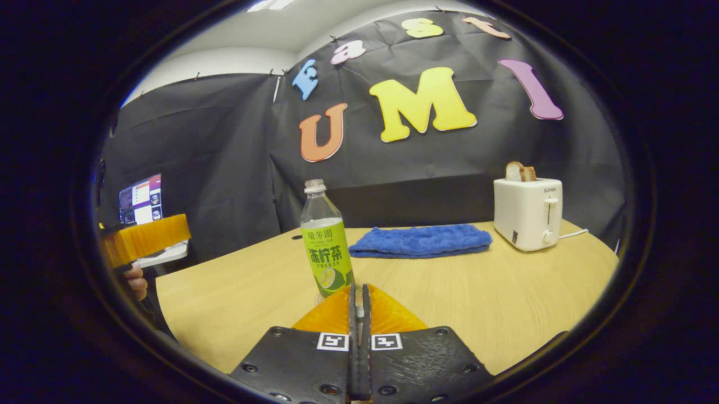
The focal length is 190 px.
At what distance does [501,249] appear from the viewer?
12.05 inches

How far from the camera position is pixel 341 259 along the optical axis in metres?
0.228

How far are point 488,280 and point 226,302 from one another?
0.468m

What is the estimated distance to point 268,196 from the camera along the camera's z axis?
1.037 metres

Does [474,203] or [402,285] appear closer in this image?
[402,285]

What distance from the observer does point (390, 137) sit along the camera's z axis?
0.580 m

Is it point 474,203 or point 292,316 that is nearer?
point 292,316

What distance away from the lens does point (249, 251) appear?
62.5cm

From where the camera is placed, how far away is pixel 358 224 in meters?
0.760

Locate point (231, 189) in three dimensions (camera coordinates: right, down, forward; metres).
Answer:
(-0.748, -0.203, 0.915)

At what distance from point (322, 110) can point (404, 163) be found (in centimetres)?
54.0

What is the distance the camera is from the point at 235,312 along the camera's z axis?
223 mm

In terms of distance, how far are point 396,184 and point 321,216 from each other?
0.443 metres

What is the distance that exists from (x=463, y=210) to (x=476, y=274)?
309mm

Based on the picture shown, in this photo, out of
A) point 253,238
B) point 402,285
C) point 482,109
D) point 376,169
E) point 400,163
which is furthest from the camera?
point 253,238

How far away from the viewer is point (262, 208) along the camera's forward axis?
1018 mm

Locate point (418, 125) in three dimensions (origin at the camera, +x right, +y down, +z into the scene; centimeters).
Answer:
(20.3, -34.2, 50.5)
